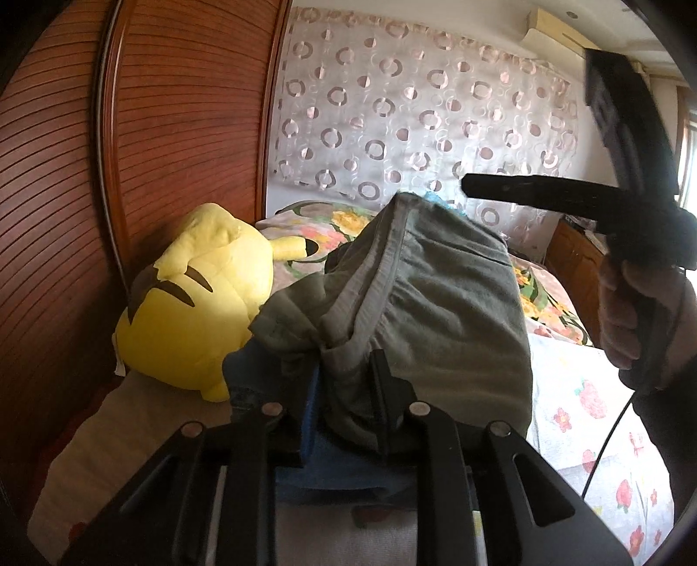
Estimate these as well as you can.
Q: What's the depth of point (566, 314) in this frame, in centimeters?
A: It's 88.2 centimeters away.
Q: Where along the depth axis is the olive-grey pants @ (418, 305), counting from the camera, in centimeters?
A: Its depth is about 14.8 centimeters.
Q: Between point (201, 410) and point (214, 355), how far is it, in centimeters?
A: Just about 11.4 centimeters.
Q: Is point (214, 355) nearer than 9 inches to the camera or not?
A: No.
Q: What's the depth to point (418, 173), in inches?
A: Roughly 67.7 inches.
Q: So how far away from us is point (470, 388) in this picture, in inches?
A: Somewhere near 4.7 inches.
